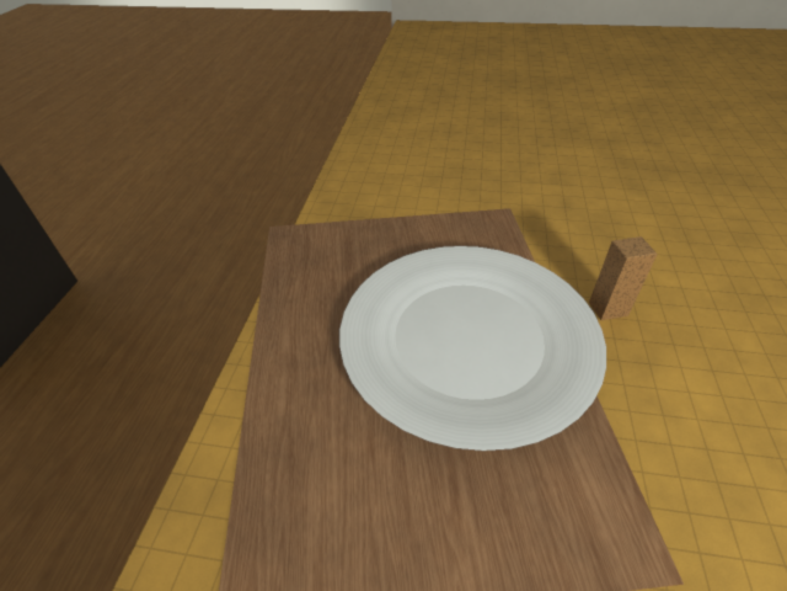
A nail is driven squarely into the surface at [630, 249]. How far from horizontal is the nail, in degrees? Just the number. 89
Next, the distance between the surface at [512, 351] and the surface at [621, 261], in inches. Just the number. 5.1
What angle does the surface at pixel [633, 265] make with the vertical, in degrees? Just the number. 0
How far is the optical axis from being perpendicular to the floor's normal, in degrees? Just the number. 45
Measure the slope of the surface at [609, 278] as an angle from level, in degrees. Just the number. 90
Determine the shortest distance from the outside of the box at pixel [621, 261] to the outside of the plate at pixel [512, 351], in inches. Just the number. 0.5
